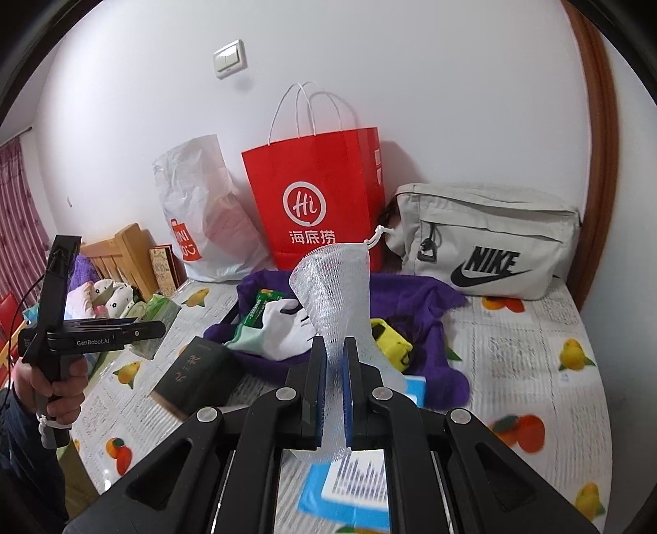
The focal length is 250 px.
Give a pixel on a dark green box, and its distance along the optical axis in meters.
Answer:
[197, 378], 0.265 meters

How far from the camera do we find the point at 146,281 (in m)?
0.858

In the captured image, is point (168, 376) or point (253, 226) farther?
point (253, 226)

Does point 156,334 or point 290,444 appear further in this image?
point 156,334

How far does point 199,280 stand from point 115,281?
1057 mm

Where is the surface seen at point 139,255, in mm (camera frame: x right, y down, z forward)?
(-799, -98, 814)

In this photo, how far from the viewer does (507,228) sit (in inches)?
12.70

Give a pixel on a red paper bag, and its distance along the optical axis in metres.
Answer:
(320, 200), 0.414 metres

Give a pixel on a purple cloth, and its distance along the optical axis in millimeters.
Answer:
(426, 299), 366 millimeters

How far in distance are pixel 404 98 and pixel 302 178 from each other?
9.92 inches

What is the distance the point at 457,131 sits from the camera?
375 millimetres

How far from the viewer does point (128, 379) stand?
0.336 metres

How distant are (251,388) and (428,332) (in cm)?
25.5

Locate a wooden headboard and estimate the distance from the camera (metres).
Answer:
(118, 255), 0.877 metres

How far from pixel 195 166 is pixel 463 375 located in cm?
54.8

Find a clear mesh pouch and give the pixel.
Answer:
(333, 304)

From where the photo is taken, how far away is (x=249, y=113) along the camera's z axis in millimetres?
468

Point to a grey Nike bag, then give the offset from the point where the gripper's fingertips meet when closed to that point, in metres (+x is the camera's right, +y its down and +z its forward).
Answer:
(488, 242), offset (0.237, -0.093, 0.207)

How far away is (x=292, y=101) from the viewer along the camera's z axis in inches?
16.97

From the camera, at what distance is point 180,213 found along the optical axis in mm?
435

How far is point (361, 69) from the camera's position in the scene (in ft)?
1.171

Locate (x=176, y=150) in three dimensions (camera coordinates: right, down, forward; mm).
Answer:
(-297, -242, 365)
